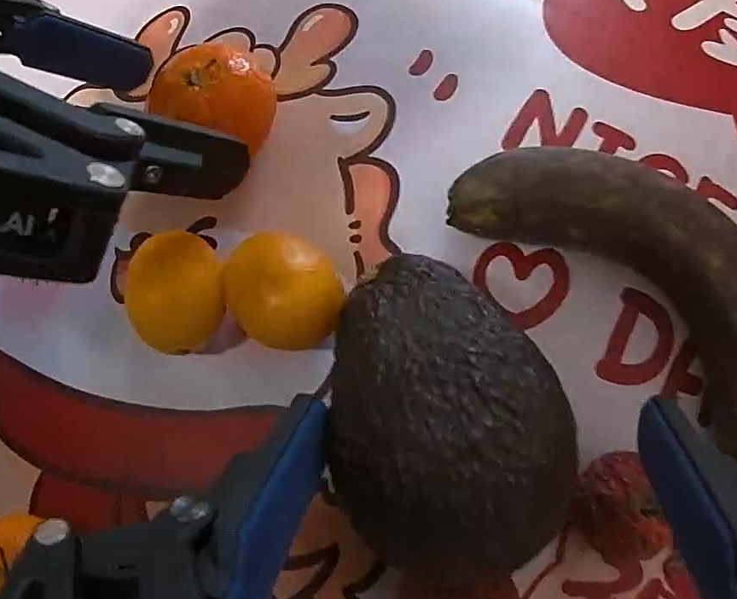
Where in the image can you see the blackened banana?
(639, 263)

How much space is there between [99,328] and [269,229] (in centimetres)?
7.0

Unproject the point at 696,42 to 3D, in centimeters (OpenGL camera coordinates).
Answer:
(14.1, 11.5, -17.7)

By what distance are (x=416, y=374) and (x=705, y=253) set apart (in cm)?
9.1

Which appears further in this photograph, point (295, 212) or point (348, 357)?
point (295, 212)

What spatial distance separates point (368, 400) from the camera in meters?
0.104

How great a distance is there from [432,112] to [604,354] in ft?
0.331

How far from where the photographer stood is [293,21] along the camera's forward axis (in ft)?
0.625

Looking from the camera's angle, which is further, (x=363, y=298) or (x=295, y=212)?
(x=295, y=212)

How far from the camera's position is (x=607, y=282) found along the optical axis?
15.3 centimetres

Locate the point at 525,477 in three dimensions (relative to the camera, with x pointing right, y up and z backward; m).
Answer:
(0.027, -0.033, -0.089)

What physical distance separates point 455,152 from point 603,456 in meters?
0.108

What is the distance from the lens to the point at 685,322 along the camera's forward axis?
14.7 centimetres

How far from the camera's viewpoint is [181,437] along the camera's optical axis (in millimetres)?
151

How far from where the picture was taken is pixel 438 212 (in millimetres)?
163

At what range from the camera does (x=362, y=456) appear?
10.2 centimetres

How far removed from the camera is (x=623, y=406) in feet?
0.467

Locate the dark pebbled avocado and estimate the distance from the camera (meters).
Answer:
(450, 425), 0.095 meters

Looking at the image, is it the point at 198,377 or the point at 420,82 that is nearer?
the point at 198,377
